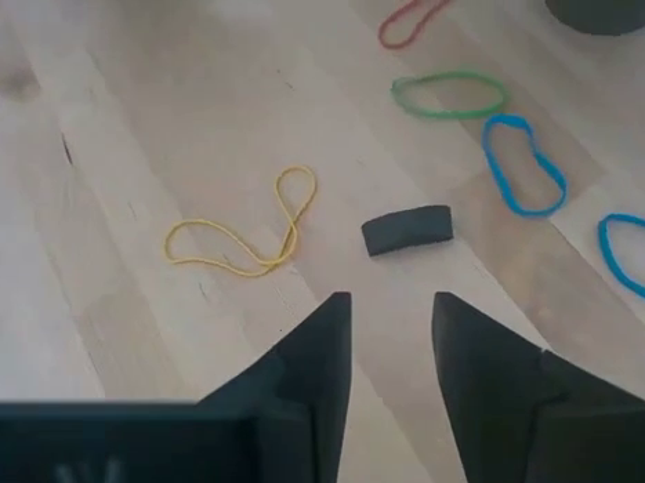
Right now, the black block is 6 inches from the gripper tips.
